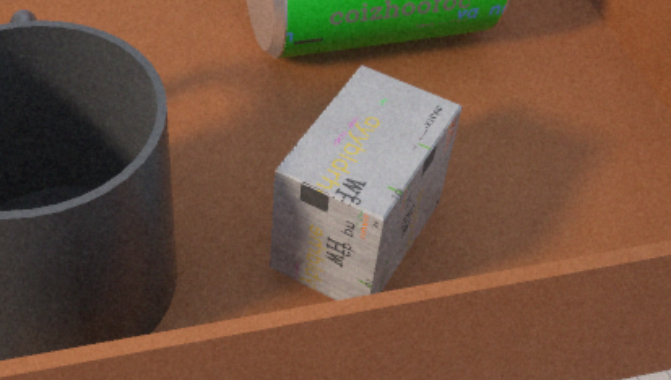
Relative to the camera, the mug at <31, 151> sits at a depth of 37 centimetres.
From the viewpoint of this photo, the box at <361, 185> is 34 centimetres away.
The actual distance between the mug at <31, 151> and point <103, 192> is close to 10 centimetres.
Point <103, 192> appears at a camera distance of 29 centimetres.
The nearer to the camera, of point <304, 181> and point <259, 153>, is point <304, 181>.
